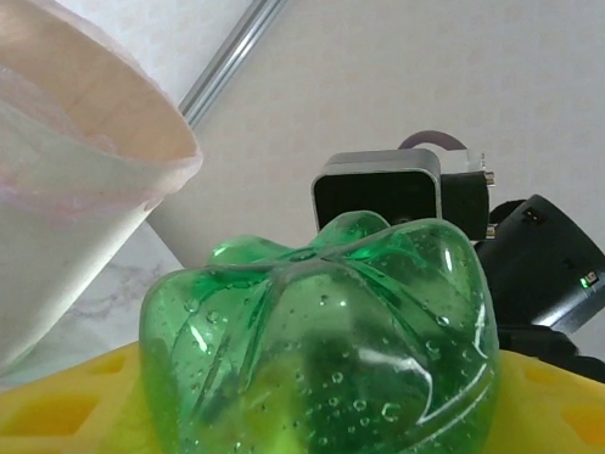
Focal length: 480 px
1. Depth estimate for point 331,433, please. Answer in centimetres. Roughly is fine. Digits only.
7
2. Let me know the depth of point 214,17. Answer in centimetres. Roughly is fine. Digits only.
81
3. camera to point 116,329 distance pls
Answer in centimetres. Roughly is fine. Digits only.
65
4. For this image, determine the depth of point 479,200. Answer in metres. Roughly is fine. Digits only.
0.16
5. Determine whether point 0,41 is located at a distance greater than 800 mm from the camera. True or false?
False
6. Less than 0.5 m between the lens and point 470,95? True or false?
False
